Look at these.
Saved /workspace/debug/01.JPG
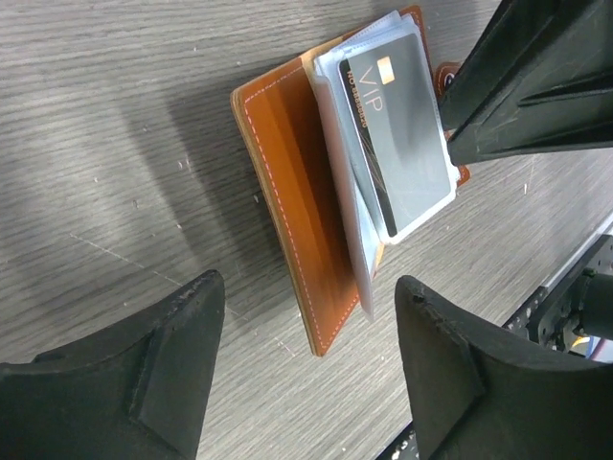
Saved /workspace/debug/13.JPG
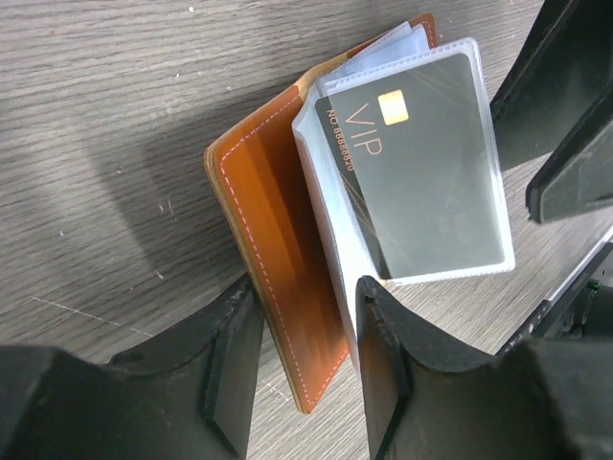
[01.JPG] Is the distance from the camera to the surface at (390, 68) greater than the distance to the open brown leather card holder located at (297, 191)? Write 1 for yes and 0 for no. 1
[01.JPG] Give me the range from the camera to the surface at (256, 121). approximately 13 cm
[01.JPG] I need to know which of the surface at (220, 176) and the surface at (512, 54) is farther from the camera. the surface at (512, 54)
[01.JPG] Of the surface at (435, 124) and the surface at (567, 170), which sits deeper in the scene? the surface at (567, 170)
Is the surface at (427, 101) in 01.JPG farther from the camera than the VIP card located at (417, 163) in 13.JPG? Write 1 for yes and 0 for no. 1
